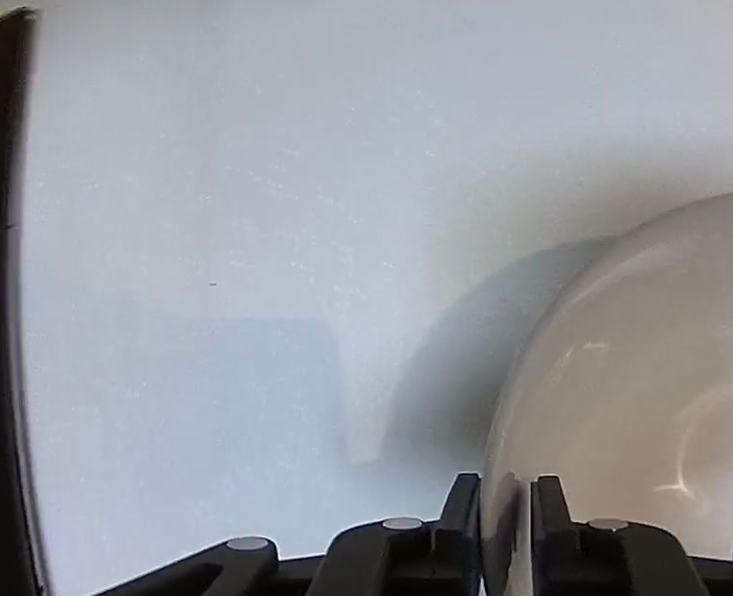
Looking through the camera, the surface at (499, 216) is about 0.289 m away.
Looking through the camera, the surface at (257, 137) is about 0.323 m away.
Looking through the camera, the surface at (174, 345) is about 0.284 m away.
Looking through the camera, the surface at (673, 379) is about 0.190 m away.
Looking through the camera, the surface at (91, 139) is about 0.338 m away.
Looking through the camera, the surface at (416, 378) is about 0.264 m away.
